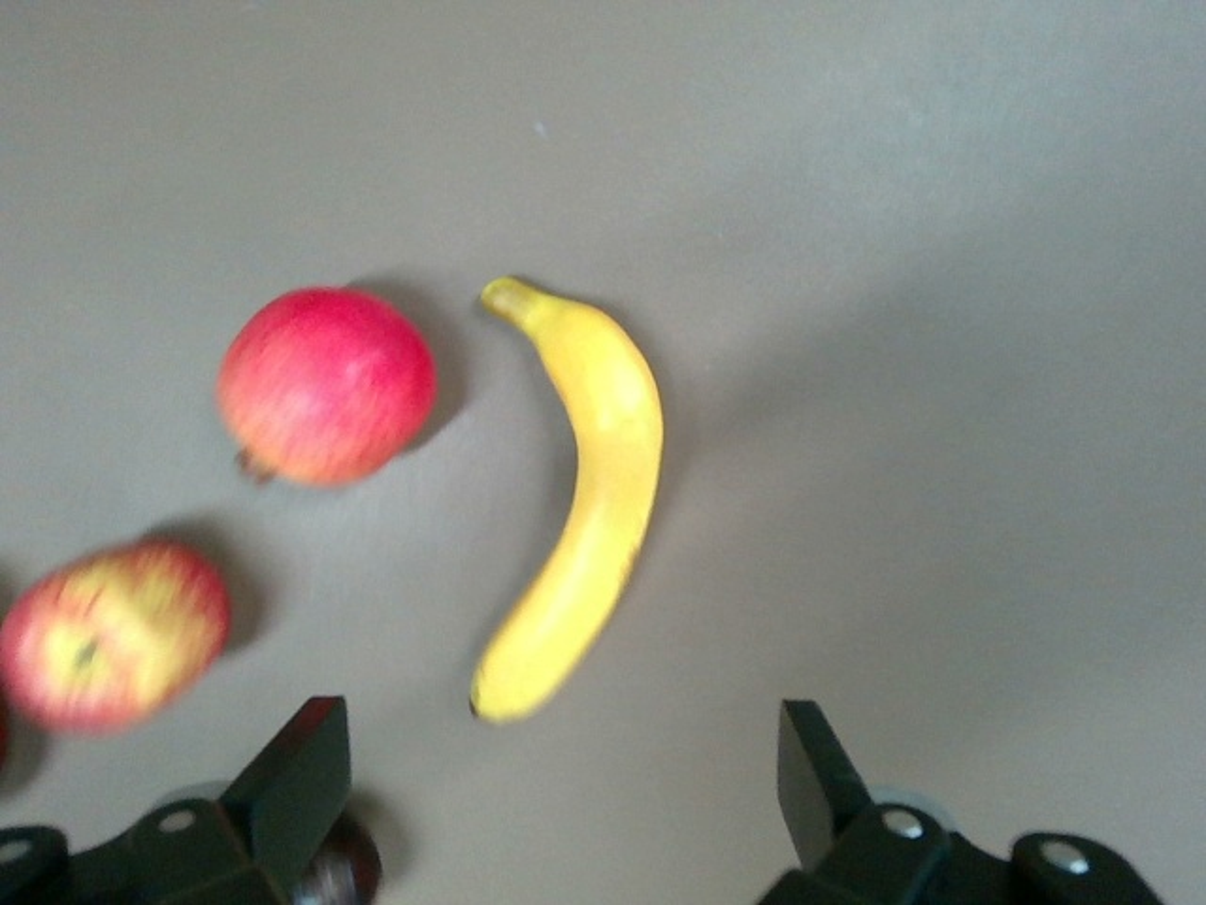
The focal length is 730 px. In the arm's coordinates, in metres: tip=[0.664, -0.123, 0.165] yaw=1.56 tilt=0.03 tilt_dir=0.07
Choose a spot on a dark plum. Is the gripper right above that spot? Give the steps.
Dark plum: at (342, 872)
Going straight down, the gripper lands at: (583, 575)
Offset right in the image ≈ -0.109 m
Offset up in the image ≈ -0.132 m
Image right, in the arm's axes = (cos(yaw), sin(yaw)) = (cos(1.56), sin(1.56)) = (0.011, 1.000)
Image up, in the arm's axes = (-sin(yaw), cos(yaw)) = (-1.000, 0.011)
Move = offset right × image right + offset up × image up = -0.109 × (0.011, 1.000) + (-0.132) × (-1.000, 0.011) = (0.131, -0.110) m
New position = tip + move = (0.664, -0.123) + (0.131, -0.110) = (0.795, -0.233) m
Distance to move = √(0.131² + (-0.110)²) = 0.171 m
Lined up (within 0.02 m)? 0.171 ≥ 0.02, so no
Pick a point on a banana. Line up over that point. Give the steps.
Banana: at (585, 508)
Going straight down, the gripper lands at: (583, 575)
Offset right in the image ≈ 0.002 m
Offset up in the image ≈ 0.027 m
Image right, in the arm's axes = (cos(yaw), sin(yaw)) = (cos(1.56), sin(1.56)) = (0.011, 1.000)
Image up, in the arm's axes = (-sin(yaw), cos(yaw)) = (-1.000, 0.011)
Move = offset right × image right + offset up × image up = 0.002 × (0.011, 1.000) + 0.027 × (-1.000, 0.011) = (-0.027, 0.002) m
New position = tip + move = (0.664, -0.123) + (-0.027, 0.002) = (0.637, -0.121) m
Distance to move = √((-0.027)² + 0.002²) = 0.027 m
Lined up before the move (within 0.02 m)? 0.027 ≥ 0.02, so no
